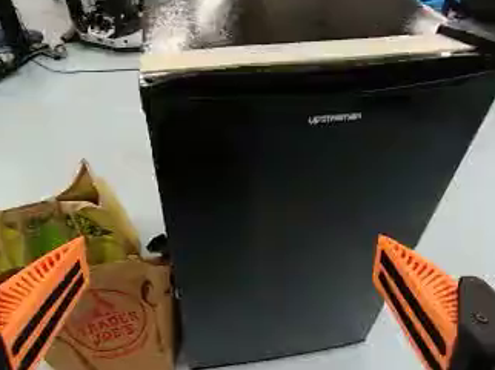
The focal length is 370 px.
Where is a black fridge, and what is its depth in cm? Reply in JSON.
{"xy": [312, 109], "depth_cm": 43.8}
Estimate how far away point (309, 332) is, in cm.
85.1
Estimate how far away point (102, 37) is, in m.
2.268
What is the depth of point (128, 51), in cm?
231.7
